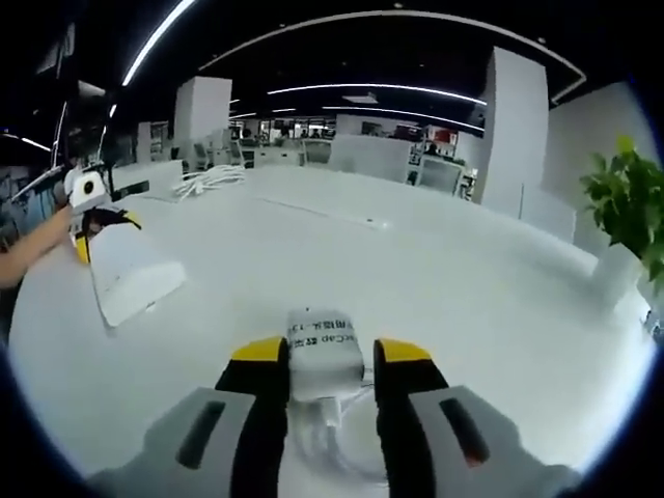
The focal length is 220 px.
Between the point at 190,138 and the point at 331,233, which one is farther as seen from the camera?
the point at 190,138

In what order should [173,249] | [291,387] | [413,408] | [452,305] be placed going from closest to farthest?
[413,408]
[291,387]
[452,305]
[173,249]

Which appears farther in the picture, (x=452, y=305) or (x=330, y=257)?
(x=330, y=257)

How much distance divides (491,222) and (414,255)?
1.350 feet

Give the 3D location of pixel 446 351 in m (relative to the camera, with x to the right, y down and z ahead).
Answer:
(0.088, 0.080, 0.137)

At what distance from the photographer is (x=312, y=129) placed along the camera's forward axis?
4.47 m

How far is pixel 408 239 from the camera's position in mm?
321

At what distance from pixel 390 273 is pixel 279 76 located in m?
5.28

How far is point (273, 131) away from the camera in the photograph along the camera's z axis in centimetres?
454.1

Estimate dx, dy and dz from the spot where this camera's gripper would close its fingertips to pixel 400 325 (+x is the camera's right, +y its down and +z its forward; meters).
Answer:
(0.044, 0.008, 0.035)

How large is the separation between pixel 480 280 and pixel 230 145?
14.289 ft

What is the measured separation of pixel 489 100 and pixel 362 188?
2341mm

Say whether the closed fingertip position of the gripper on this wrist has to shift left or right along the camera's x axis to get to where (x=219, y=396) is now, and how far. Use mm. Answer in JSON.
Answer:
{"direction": "left", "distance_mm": 49}

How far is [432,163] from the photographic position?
195.3cm

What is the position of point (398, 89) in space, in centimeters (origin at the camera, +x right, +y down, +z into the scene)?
(139.1, -325.1, 352.8)

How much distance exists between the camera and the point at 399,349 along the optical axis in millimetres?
92

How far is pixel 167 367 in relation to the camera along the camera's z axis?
0.10m

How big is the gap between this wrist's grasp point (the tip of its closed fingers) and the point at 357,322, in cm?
3.7

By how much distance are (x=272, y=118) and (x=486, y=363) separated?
18.225 ft

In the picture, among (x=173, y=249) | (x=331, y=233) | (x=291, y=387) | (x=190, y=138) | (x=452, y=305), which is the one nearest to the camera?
(x=291, y=387)

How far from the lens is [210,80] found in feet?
10.71

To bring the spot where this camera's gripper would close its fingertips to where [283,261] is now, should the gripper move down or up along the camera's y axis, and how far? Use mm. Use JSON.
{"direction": "up", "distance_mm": 39}

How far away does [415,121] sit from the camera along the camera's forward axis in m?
3.87

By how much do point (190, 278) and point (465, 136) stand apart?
201.93 inches

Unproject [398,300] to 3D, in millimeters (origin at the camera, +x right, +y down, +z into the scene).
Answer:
(62, 50, 191)

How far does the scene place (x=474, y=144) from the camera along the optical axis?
3.57 metres
